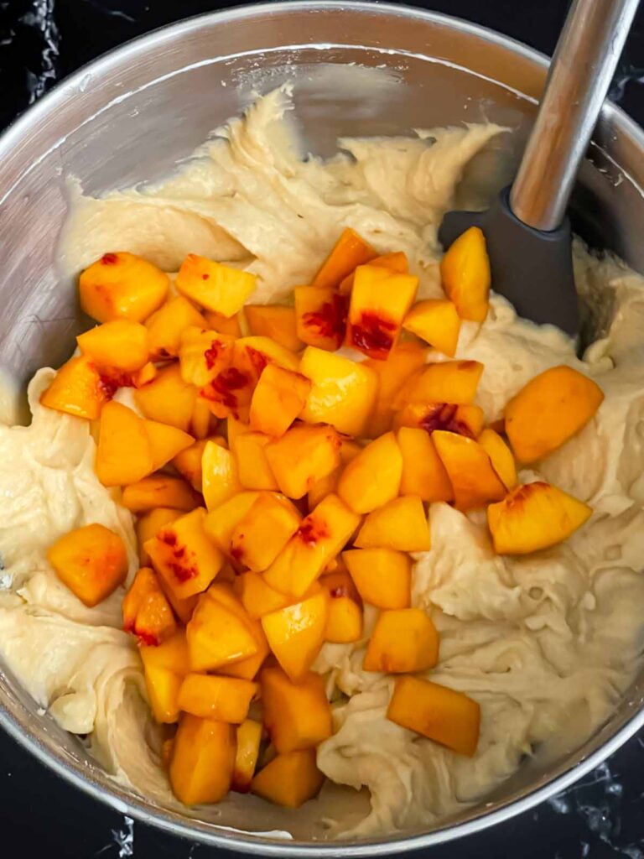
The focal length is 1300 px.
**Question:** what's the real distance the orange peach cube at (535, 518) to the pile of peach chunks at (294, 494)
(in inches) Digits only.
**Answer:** 3.1

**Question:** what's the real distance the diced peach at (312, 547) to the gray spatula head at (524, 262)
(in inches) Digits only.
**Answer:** 4.8

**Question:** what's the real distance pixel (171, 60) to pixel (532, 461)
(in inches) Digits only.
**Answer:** 7.3

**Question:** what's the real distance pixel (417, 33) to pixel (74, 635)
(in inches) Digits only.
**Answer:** 9.1

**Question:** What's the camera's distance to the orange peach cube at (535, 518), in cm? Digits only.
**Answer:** 42.0

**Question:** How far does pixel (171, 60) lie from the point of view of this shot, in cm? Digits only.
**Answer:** 44.2

